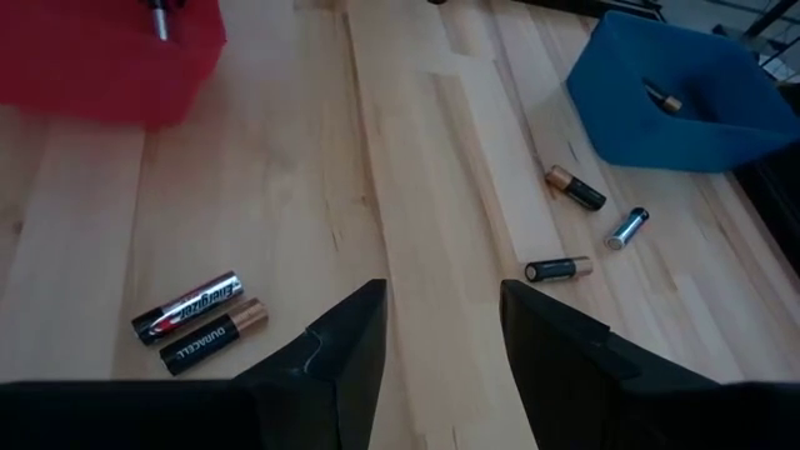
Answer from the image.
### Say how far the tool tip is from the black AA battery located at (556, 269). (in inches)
7in.

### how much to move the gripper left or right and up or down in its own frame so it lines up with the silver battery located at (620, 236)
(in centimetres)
Right: 15cm, then down: 6cm.

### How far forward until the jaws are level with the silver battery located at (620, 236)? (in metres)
0.19m.

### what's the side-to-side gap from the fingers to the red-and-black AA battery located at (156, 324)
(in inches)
Left: 5in.

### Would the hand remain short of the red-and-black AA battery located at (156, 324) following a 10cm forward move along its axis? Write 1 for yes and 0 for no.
0

